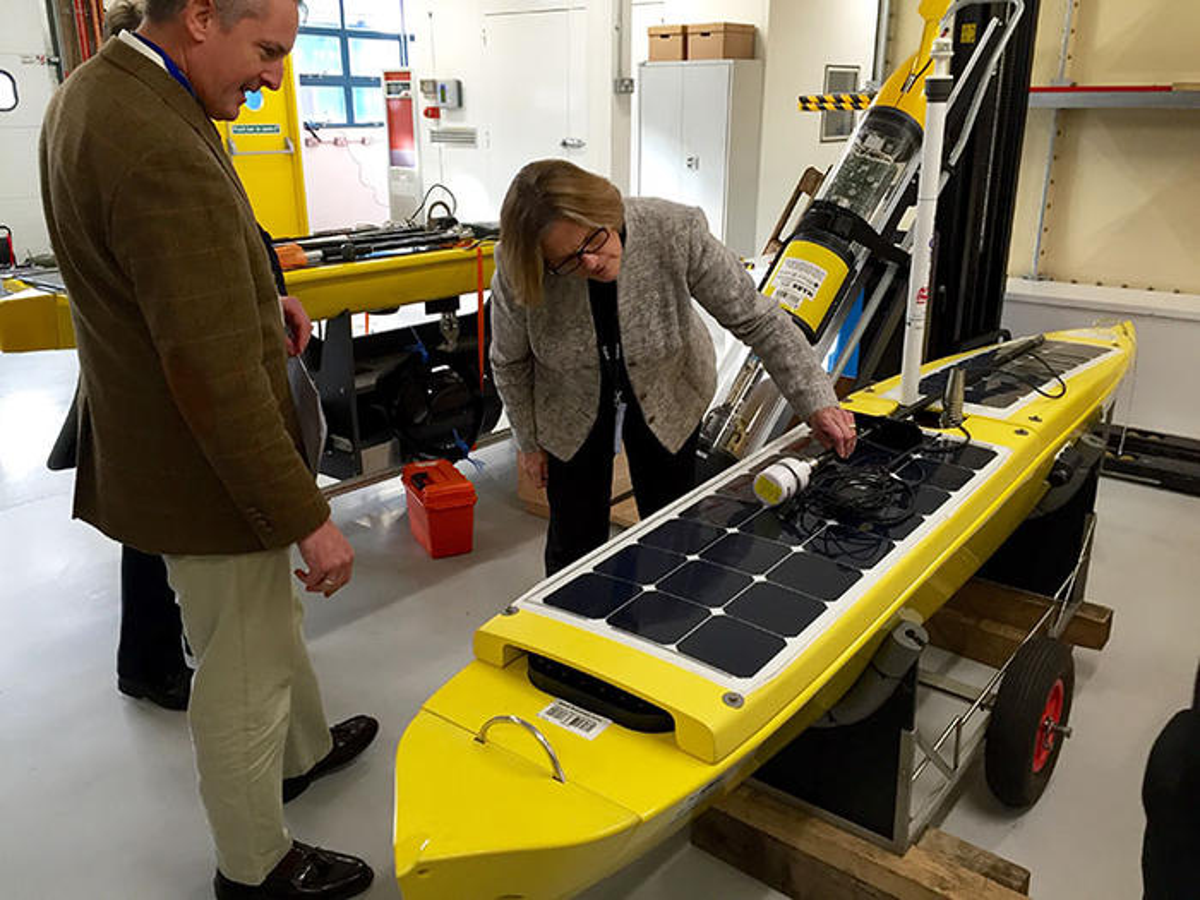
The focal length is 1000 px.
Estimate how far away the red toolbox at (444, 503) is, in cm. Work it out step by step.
Edge pixels: (439, 459), (439, 559)
Physical size ~ 33.2 cm
Size in pixels = 559 - 459 = 100 px
Depth = focal length * physical size / size in pixels = 1000 * 33.2 / 100 = 332.0 cm
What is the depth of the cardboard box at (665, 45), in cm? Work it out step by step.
Edge pixels: (647, 43), (687, 43)
Physical size ~ 26.5 cm
Size in pixels = 687 - 647 = 40 px
Depth = focal length * physical size / size in pixels = 1000 * 26.5 / 40 = 662.5 cm
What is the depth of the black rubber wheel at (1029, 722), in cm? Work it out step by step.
Edge pixels: (1053, 637), (1006, 808)
Physical size ~ 36.0 cm
Size in pixels = sqrt((1053 - 1006)**2 + (808 - 637)**2) = 177 px
Depth = focal length * physical size / size in pixels = 1000 * 36.0 / 177 = 203.4 cm
